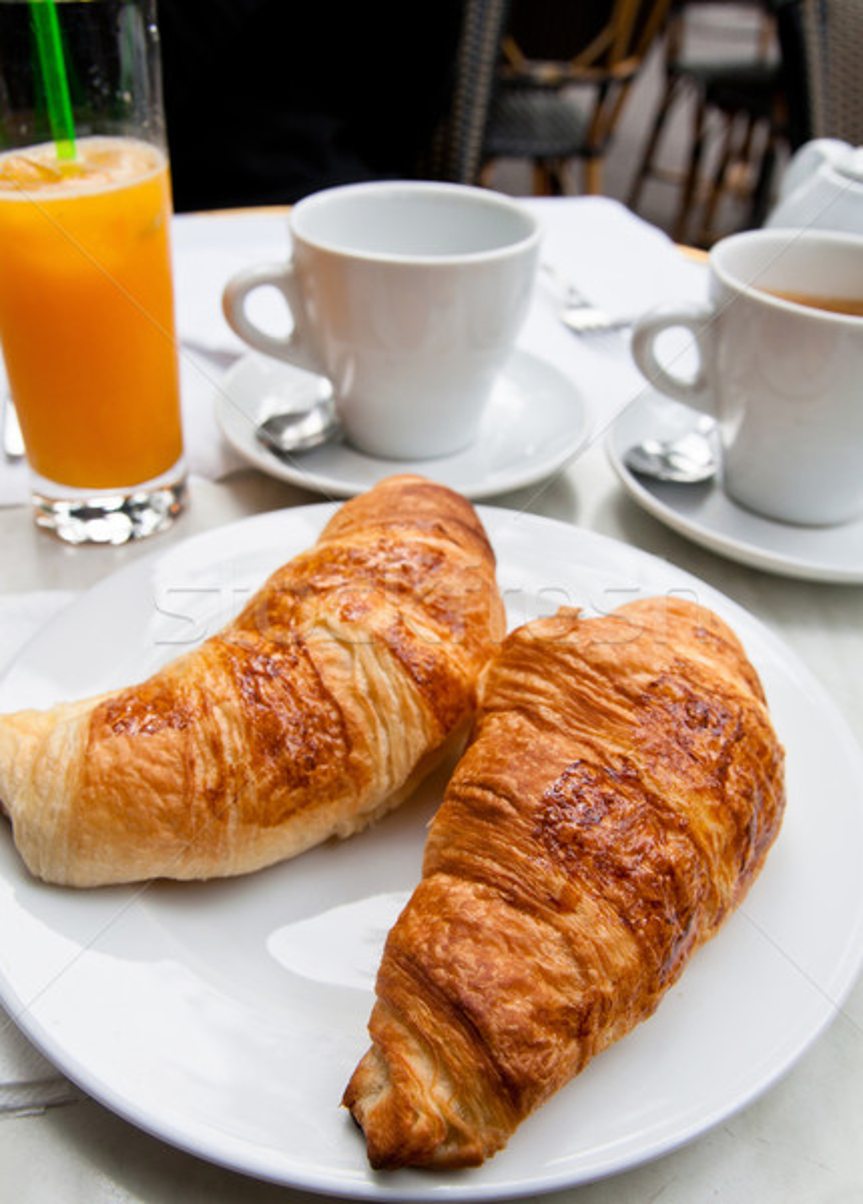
The white coffee cup at pixel (400, 306) and the metal teaspoon at pixel (677, 456) are 11.9 cm apart.
The estimate for the length of the white saucer at pixel (480, 470) is 13.6 cm.
distance from the white saucer at pixel (480, 470) to the flaky golden croissant at pixel (566, 871) is roughly 20.7 cm
The white coffee cup at pixel (400, 306) is approximately 9.4 cm in width.
